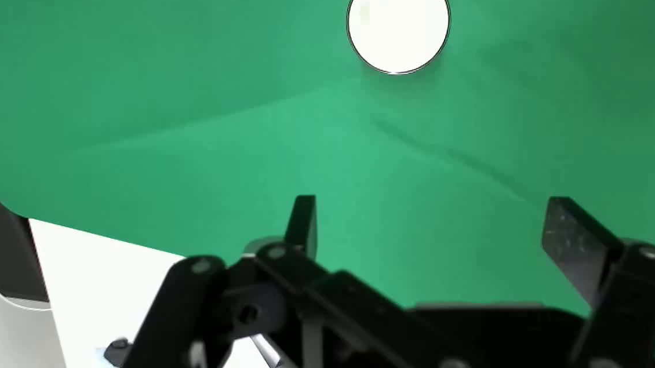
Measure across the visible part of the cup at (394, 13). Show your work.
Actual span ~ 9.4 cm
Endpoints: (347, 10), (450, 17)
Span in the image = sqrt((450 - 347)**2 + (17 - 10)**2) = 103 px
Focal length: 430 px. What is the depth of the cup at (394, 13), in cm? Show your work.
Depth = focal length * actual span / span in the image = 430 * 9.4 / 103 = 39.2 cm
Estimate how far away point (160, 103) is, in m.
0.576
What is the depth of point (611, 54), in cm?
46.0
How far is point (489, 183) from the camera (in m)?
0.565
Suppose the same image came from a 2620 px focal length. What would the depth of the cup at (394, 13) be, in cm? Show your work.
Depth = focal length * actual span / span in the image = 2620 * 9.4 / 103 = 239.1 cm
